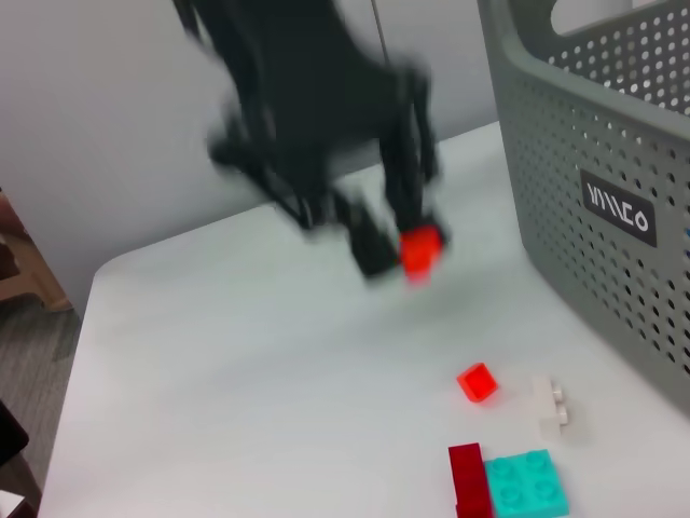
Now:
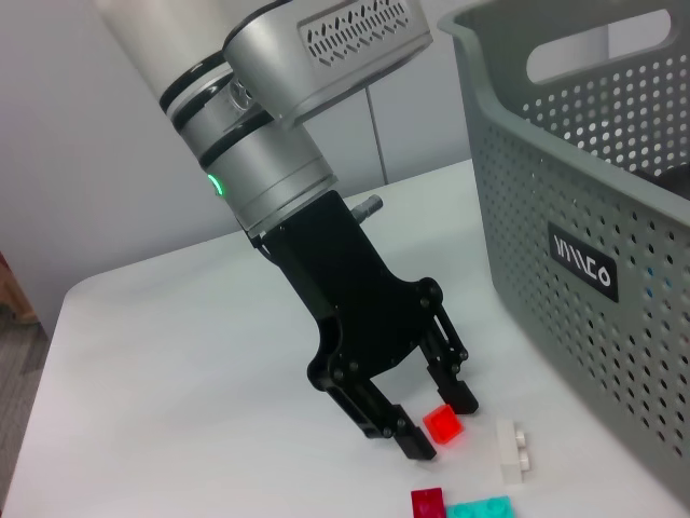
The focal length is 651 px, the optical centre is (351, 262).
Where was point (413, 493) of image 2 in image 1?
[450, 449]
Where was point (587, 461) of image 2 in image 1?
[626, 413]
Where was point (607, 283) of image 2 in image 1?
[645, 228]
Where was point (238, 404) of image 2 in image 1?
[271, 371]
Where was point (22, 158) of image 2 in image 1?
[45, 139]
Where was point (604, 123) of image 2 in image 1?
[632, 74]
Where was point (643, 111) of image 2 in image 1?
[671, 61]
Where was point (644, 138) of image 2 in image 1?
[673, 89]
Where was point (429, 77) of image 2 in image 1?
[448, 40]
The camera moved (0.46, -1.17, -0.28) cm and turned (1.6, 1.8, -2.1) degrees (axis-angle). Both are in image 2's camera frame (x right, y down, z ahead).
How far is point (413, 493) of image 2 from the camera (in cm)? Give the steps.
Match in image 1: (450, 449)
Lens distortion: small
Corrected for the turn = (450, 449) rotated by (-1.6, -1.8, 2.1) degrees = (423, 471)
Shift in y = 471 - 493 = -22 px
Pixels from centre = 471 - 262 = 209 px
Depth = (focal length * move down - pixels from centre * move ahead) / shift = (651 * (-1.17) - 209 * (-0.28)) / (-22) = (-761.67 - (-58.52)) / (-22) = -703.15 / (-22) = 32.0 cm
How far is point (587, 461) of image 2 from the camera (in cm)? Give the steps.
Match in image 1: (626, 413)
Lens distortion: small
Corrected for the turn = (626, 413) rotated by (-1.6, -1.8, 2.1) degrees = (598, 440)
Shift in y = 440 - 461 = -21 px
Pixels from centre = 440 - 262 = 178 px
Depth = (focal length * move down - pixels from centre * move ahead) / shift = (651 * (-1.17) - 178 * (-0.28)) / (-21) = (-761.67 - (-49.84)) / (-21) = -711.83 / (-21) = 33.9 cm
